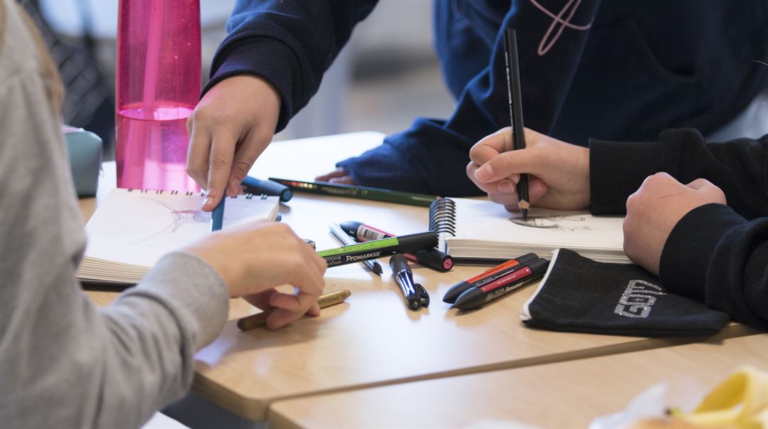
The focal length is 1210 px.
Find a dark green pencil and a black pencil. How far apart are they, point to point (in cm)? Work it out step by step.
Dark green pencil: pixel (357, 191), depth ≈ 124.7 cm
Black pencil: pixel (516, 112), depth ≈ 114.3 cm
Difference across the image ≈ 16.9 cm
Depth difference = 124.7 - 114.3 = 10.4 cm
Straight-line distance = √(difference across the image² + depth difference²) = √(16.9² + 10.4²) = 19.8 cm
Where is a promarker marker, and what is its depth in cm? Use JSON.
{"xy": [378, 249], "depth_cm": 102.1}
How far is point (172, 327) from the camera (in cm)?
80.5
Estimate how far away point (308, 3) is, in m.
1.28
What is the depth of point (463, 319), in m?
0.94
